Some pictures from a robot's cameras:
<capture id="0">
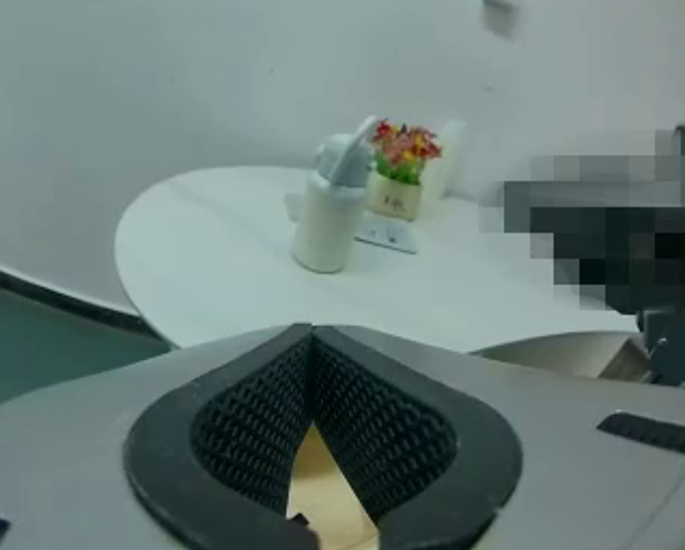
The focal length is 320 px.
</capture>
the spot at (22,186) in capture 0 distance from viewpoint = 71.2 centimeters
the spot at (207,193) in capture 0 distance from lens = 53.7 centimeters
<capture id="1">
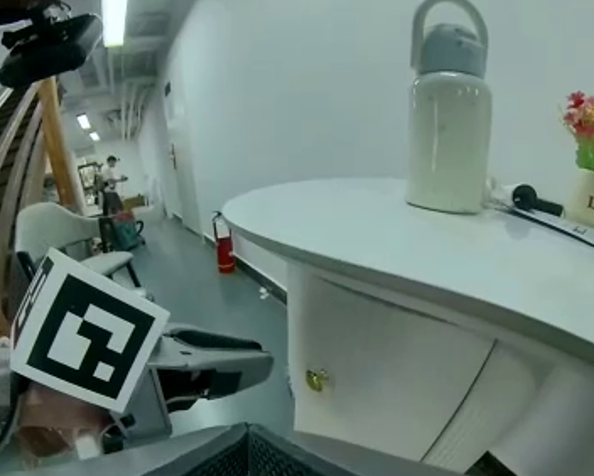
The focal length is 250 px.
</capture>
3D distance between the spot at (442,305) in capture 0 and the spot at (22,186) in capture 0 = 117.3 centimeters
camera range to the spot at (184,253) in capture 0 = 39.9 centimeters
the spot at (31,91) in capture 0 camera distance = 55.3 centimeters
